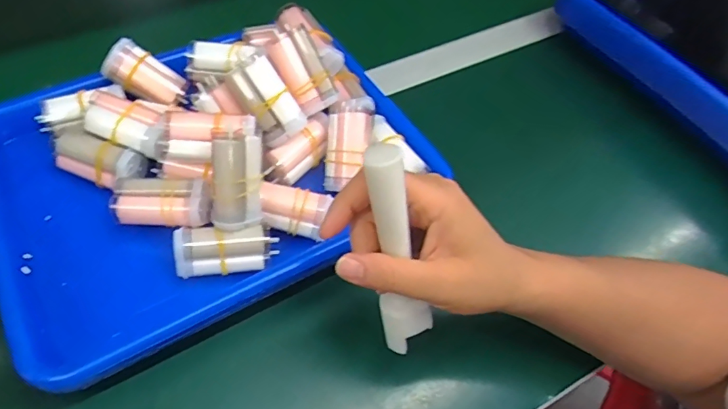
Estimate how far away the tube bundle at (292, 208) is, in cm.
35.5
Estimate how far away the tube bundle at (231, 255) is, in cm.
33.5
